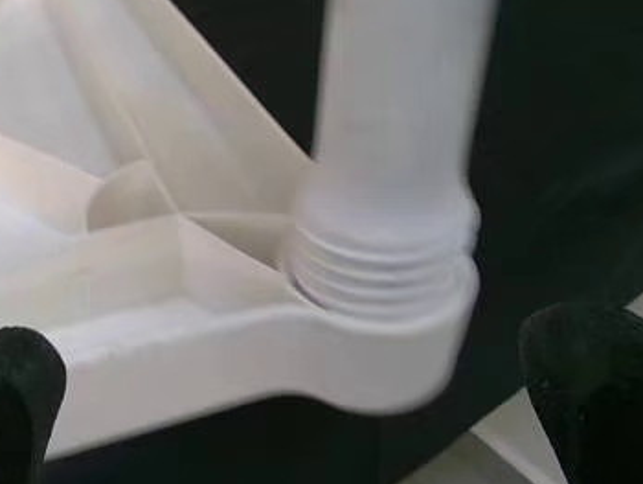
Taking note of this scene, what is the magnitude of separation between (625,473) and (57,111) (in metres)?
0.34

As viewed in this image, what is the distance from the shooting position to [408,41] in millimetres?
191

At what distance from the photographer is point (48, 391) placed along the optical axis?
91mm

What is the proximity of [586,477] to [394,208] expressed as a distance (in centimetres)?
13.9

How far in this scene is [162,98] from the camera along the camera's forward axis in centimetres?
35.9

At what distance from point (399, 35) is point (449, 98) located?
0.02 meters

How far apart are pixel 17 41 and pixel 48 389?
1.315 ft

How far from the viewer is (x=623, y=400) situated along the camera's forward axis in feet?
0.27

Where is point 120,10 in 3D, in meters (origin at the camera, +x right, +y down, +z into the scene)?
(-0.122, -0.141, 0.447)

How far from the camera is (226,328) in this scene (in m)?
0.23

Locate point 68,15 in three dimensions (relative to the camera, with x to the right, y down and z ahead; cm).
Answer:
(-15.8, -14.1, 45.6)

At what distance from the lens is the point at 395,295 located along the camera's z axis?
0.763 feet

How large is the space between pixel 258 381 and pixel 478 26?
4.76 inches

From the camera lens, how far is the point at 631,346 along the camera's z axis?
3.32 inches

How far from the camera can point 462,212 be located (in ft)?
0.75

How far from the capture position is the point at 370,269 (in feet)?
0.75

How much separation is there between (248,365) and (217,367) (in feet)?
0.03

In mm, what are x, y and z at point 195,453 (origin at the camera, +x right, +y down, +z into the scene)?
(-39, 65, 225)
